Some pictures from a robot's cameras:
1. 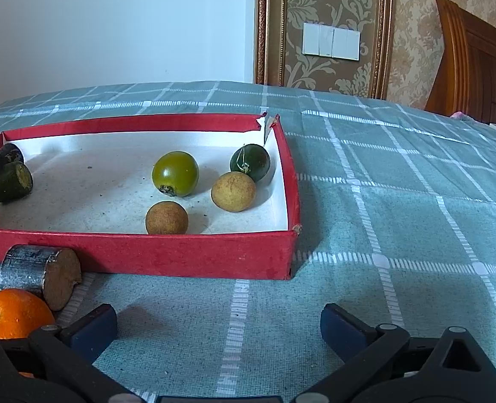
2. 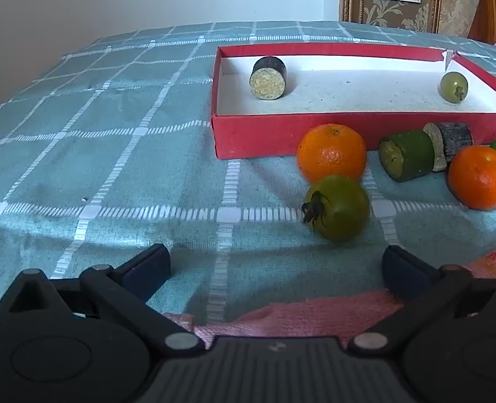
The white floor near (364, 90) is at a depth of 30.7cm.
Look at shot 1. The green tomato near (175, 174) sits 22.6cm from the camera.
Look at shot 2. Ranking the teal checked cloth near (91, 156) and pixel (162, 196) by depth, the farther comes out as the teal checked cloth near (91, 156).
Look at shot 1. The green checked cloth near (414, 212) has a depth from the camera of 24.9cm.
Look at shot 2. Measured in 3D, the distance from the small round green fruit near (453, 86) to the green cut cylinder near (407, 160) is 17.4cm.
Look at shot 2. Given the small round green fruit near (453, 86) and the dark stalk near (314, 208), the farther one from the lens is the small round green fruit.
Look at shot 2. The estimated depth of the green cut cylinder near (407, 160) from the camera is 18.3cm.
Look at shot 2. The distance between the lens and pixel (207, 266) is 15.7cm.
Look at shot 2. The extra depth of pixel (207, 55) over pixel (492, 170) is 27.6cm.
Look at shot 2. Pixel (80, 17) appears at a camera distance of 71.2cm.
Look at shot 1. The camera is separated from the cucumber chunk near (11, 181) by 21.6cm.
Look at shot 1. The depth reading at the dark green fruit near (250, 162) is 23.6cm.
